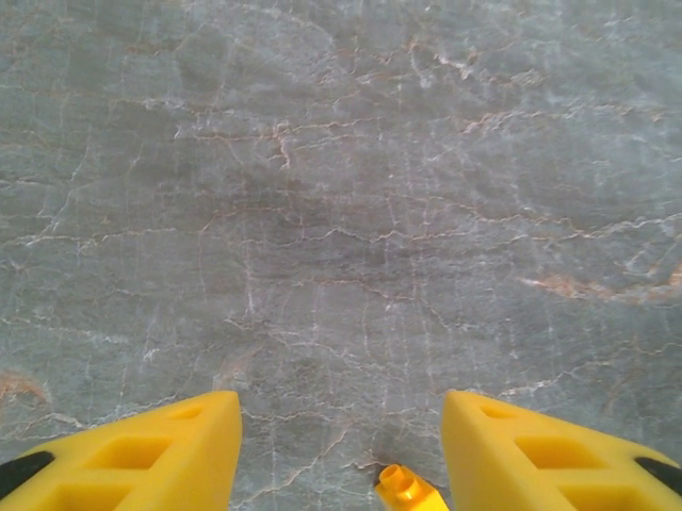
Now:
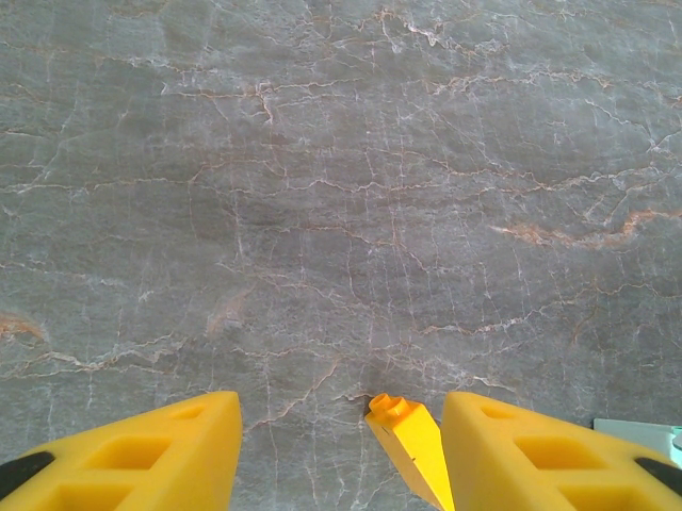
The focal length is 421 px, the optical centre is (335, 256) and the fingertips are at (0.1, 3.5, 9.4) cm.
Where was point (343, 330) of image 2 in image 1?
[356, 393]
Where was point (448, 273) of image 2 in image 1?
[471, 330]
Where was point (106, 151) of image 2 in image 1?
[115, 200]
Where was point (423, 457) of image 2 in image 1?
out of view
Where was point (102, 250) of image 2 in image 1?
[108, 305]
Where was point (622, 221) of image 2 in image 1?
[669, 272]
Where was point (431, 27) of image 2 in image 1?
[464, 58]
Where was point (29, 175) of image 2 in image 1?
[38, 226]
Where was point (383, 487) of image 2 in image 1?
out of view
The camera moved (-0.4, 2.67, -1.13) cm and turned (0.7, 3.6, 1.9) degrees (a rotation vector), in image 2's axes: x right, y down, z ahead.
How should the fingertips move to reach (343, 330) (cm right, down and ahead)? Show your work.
Match in image 1: (356, 393)
Lens distortion: small
With the camera's turn undone = (356, 393) rotated by (-0.7, -3.6, -1.9) degrees = (334, 398)
Disparity in y = 398 − 330 = 68 px
Pixels from centre = 398 − 256 = 142 px
Depth = (focal length × move down − pixels from centre × move ahead) / disparity = (421 × 2.67 − 142 × (-1.13)) / 68 = (1124.07 − (-160.46)) / 68 = 1284.53 / 68 = 18.9 cm
Right of the camera = (x − centre x) × depth / focal length = (343 − 335) × 18.9 / 421 = 0.4 cm
Down from the camera = (y − centre y) × depth / focal length = (330 − 256) × 18.9 / 421 = 3.3 cm
From the fingertips = (right, down, depth) − fingertips = (0.4, 3.3, 18.9) − (0.1, 3.5, 9.4) = (0.3, -0.2, 9.5) cm
Would the fingertips close on that exact spot? no
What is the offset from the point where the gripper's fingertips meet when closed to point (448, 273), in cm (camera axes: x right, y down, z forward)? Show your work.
Match in image 1: (471, 330)
Lens distortion: small
With the camera's turn undone = (471, 330) rotated by (-0.7, -3.6, -1.9) degrees = (445, 330)
Disparity in y = 330 − 273 = 57 px
Pixels from centre = 330 − 256 = 74 px
Depth = (focal length × move down − pixels from centre × move ahead) / disparity = (421 × 2.67 − 74 × (-1.13)) / 57 = (1124.07 − (-83.62)) / 57 = 1207.69 / 57 = 21.2 cm
Right of the camera = (x − centre x) × depth / focal length = (448 − 335) × 21.2 / 421 = 5.7 cm
Down from the camera = (y − centre y) × depth / focal length = (273 − 256) × 21.2 / 421 = 0.9 cm
From the fingertips = (right, down, depth) − fingertips = (5.7, 0.9, 21.2) − (0.1, 3.5, 9.4) = (5.6, -2.6, 11.8) cm
Would the fingertips close on that exact spot? no
